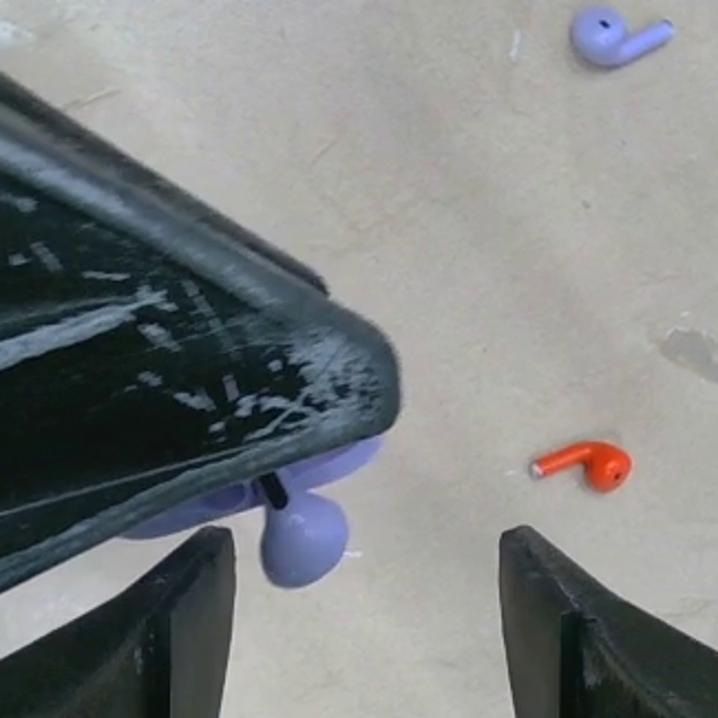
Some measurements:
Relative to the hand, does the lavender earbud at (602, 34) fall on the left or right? Right, as far as I can tell.
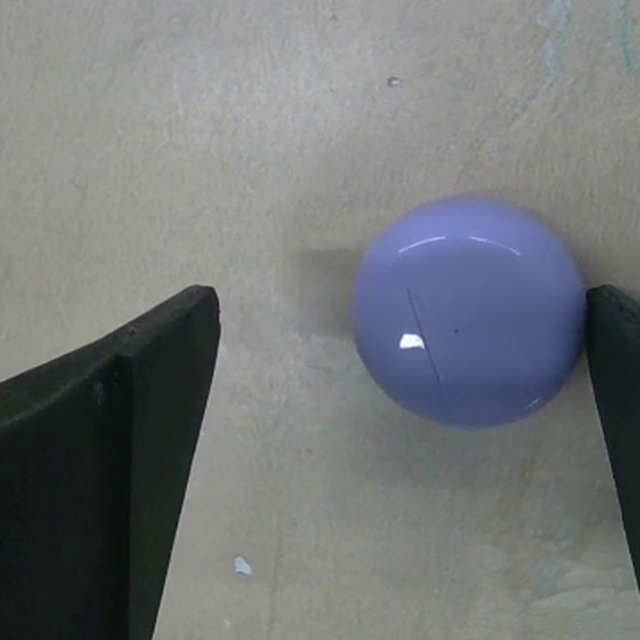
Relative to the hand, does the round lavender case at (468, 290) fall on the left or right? Right, as far as I can tell.
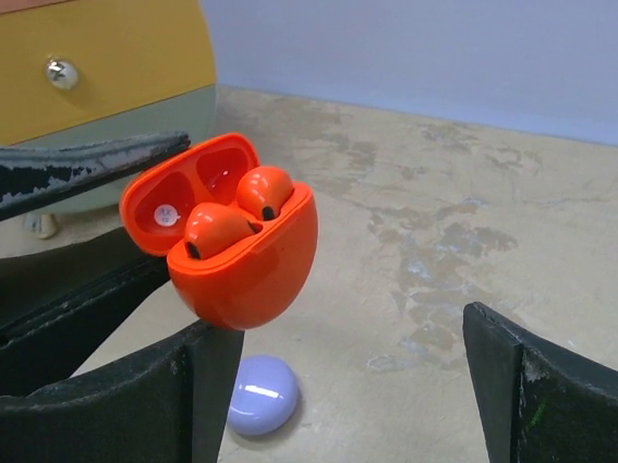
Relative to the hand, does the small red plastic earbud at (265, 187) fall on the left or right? Left, as far as I can tell.
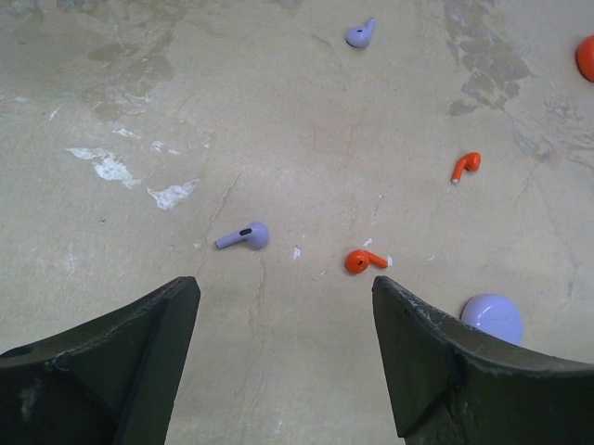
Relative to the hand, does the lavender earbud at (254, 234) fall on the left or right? Left, as far as I can tell.
